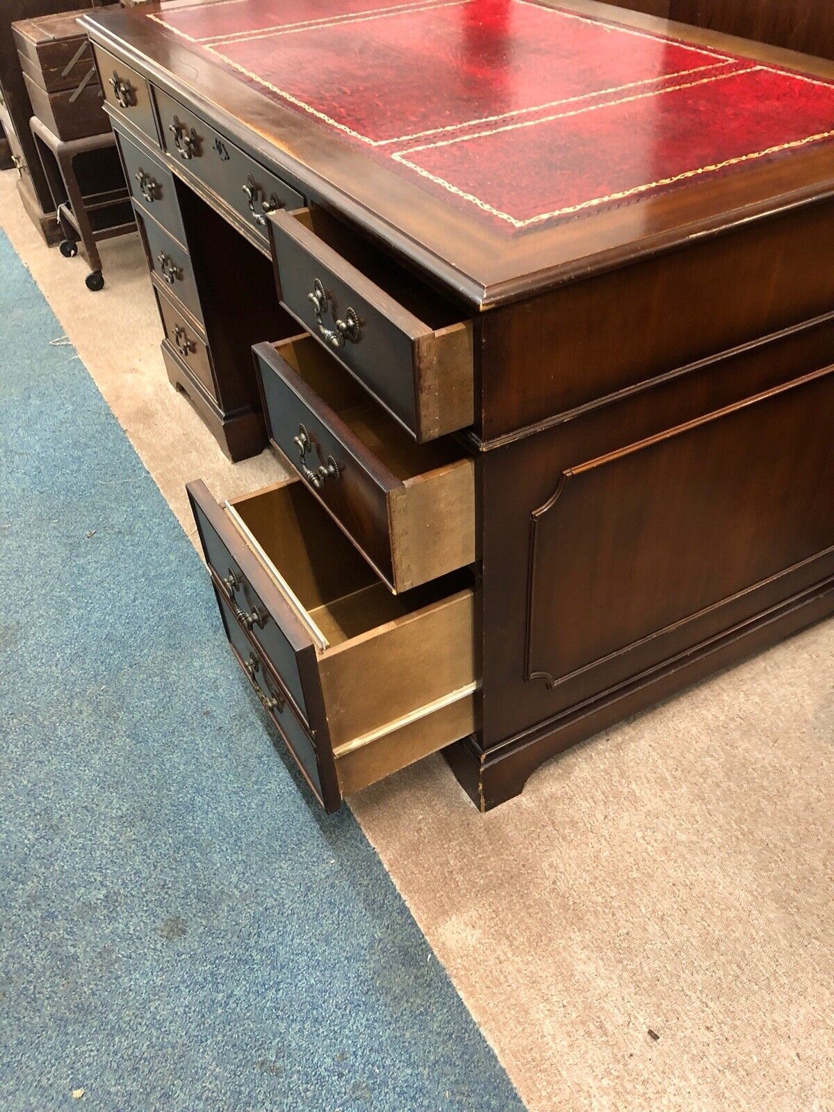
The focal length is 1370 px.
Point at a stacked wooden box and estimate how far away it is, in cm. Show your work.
Location: (61, 76)
Edge pixels: (39, 17), (83, 137)
Size in the image = sqrt((83 - 39)^2 + (137 - 17)^2) = 128 px
Actual size: about 31.6 cm
Distance = focal length * actual size / size in the image = 1370 * 31.6 / 128 = 338.2 cm
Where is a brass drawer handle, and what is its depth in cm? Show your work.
Location: (308, 470)
Edge pixels: (298, 426), (326, 481)
Size in the image = sqrt((326 - 298)^2 + (481 - 426)^2) = 62 px
Actual size: about 8.6 cm
Distance = focal length * actual size / size in the image = 1370 * 8.6 / 62 = 190.0 cm
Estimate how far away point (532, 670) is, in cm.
194.6
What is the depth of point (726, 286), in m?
1.70
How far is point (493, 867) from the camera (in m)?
1.99
